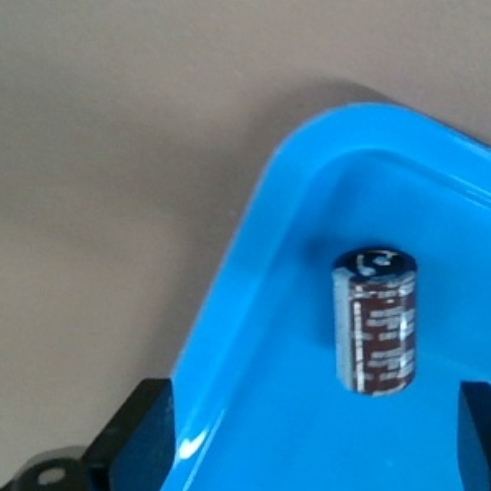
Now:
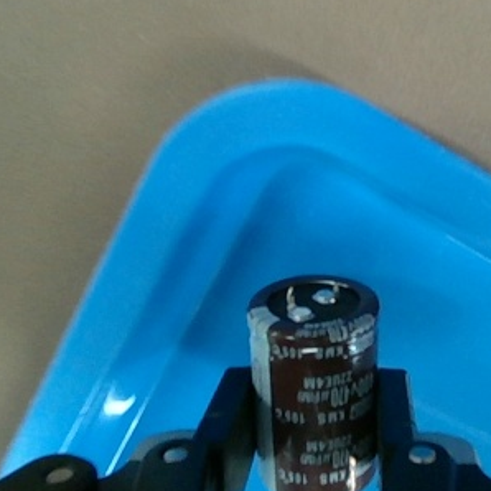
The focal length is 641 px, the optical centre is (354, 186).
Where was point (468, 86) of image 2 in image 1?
[487, 91]
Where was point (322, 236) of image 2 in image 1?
[383, 211]
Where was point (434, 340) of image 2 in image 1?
[472, 282]
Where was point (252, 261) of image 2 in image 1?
[331, 234]
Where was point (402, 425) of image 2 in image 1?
on the gripper
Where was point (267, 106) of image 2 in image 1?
[349, 123]
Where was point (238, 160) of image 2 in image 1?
[329, 163]
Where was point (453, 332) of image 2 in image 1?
[486, 275]
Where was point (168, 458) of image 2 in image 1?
on the gripper
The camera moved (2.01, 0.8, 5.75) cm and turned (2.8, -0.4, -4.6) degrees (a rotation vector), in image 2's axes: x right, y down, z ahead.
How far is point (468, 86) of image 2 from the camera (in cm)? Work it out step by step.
Same point in image 1: (487, 91)
Lens distortion: small
Corrected for the turn = (487, 91) rotated by (-2.8, 0.4, 4.6) degrees = (497, 134)
Shift in y = 134 - 86 = 48 px
Pixels from centre = 134 - 186 = -52 px
Depth = (focal length · move down - pixels from centre · move ahead) / shift = (641 · 0.8 - (-52) · 5.75) / 48 = (512.8 - (-299)) / 48 = 811.8 / 48 = 16.9 cm
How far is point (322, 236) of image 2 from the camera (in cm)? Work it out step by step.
Same point in image 1: (383, 211)
Lens distortion: small
Corrected for the turn = (383, 211) rotated by (-2.8, 0.4, 4.6) degrees = (384, 245)
Shift in x = 384 - 322 = 62 px
Pixels from centre = 384 - 354 = 30 px
Depth = (focal length · move right - pixels from centre · move ahead) / shift = (641 · 2.01 - 30 · 5.75) / 62 = (1288.41 - 172.5) / 62 = 1115.91 / 62 = 18.0 cm
